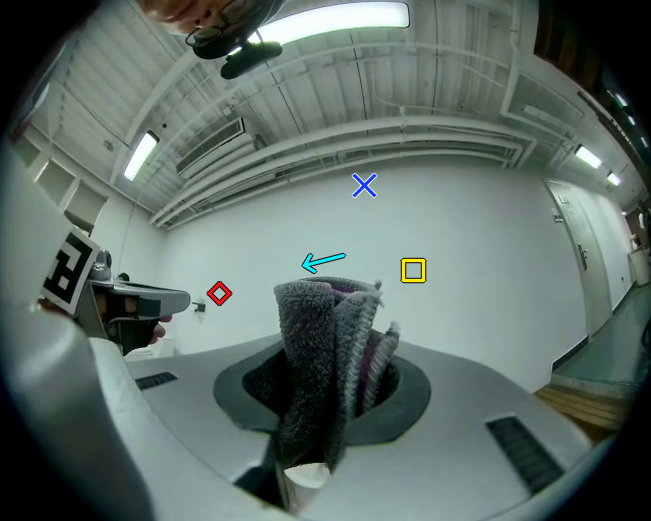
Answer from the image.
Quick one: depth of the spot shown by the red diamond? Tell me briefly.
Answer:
About 1.51 m.
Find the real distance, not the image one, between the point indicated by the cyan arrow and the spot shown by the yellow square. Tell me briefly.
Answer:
About 0.89 m.
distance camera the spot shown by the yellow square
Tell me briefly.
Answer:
Maybe 1.07 m.
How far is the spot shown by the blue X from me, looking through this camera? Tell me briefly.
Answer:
Looks like 1.47 m.
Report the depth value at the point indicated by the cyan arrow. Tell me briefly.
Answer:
The point indicated by the cyan arrow sits about 1.33 m away.
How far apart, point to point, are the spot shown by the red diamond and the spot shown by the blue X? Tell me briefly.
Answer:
approx 1.96 m
